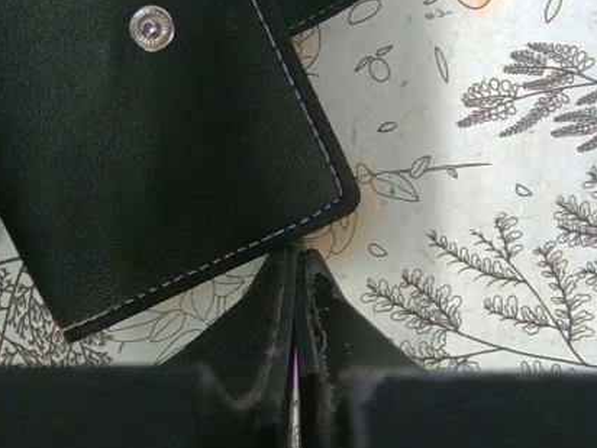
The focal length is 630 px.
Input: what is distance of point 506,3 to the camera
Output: Approximately 14.1 cm.
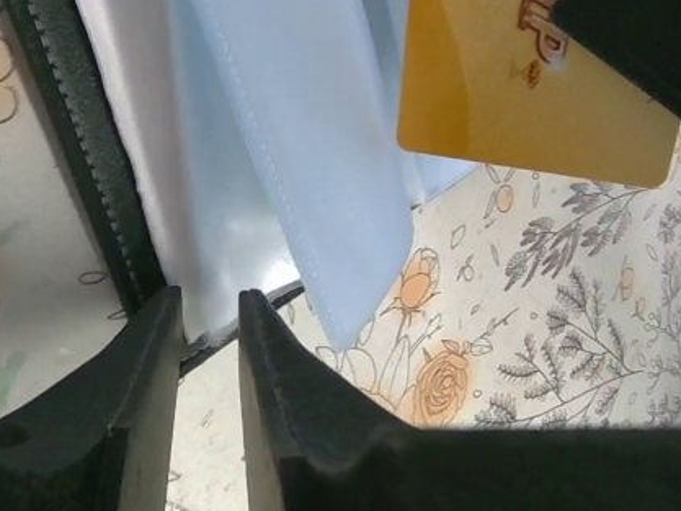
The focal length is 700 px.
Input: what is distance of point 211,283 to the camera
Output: Approximately 15.6 cm.
